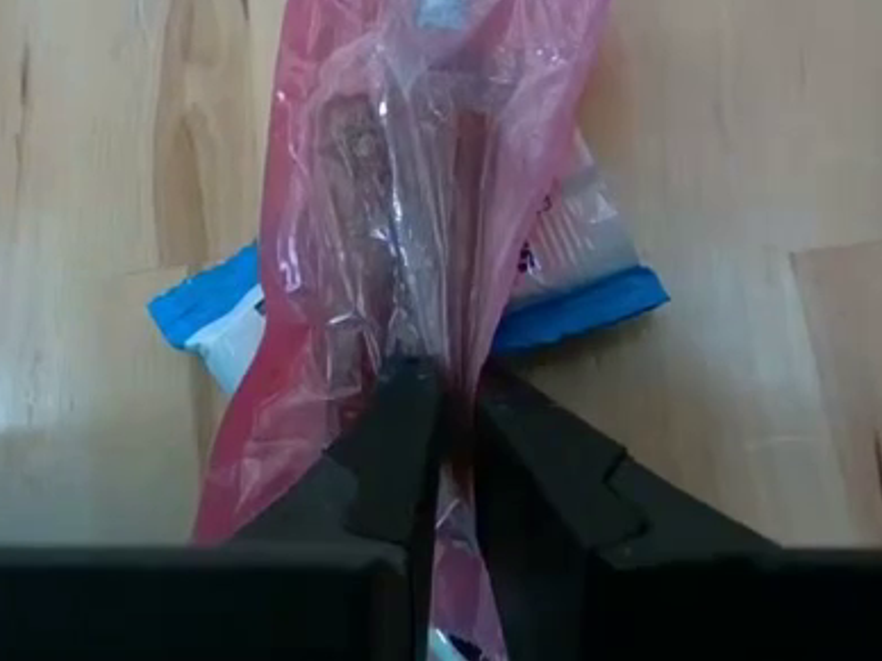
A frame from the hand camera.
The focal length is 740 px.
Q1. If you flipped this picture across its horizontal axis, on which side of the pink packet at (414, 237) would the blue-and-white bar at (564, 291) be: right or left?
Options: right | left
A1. right

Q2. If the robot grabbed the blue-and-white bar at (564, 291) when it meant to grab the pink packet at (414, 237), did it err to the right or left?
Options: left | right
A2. right

